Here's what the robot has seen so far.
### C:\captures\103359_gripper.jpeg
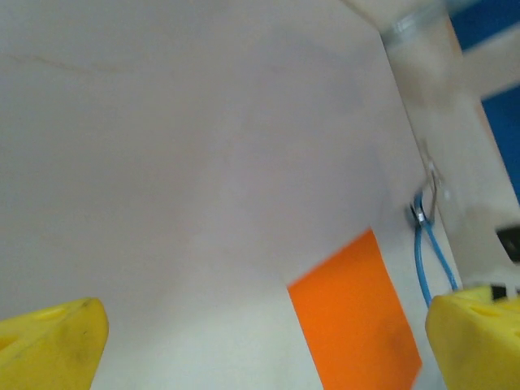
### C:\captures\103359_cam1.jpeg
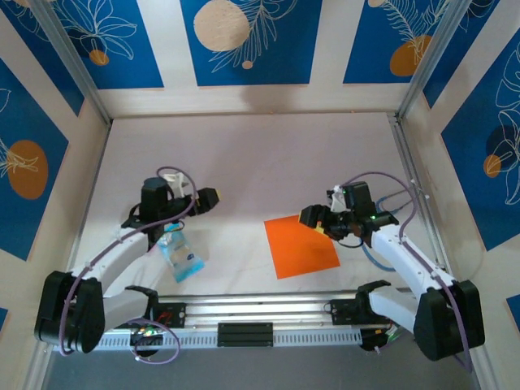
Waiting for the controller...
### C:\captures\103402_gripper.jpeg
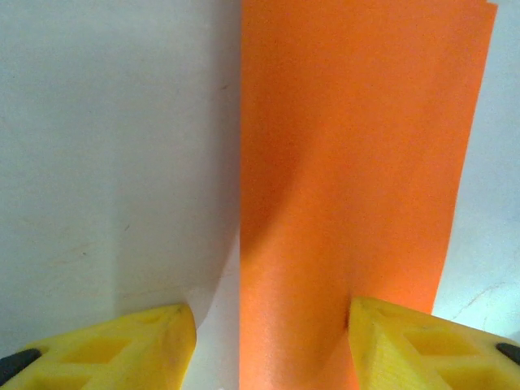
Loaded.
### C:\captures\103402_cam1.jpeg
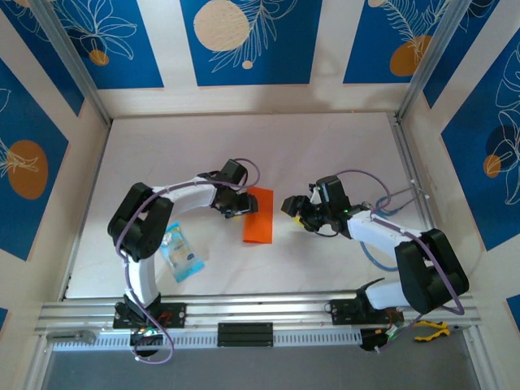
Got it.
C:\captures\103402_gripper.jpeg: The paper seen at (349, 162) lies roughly 5.0 cm from the fingertips.
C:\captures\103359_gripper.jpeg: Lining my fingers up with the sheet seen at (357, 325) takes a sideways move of 10.5 cm right.
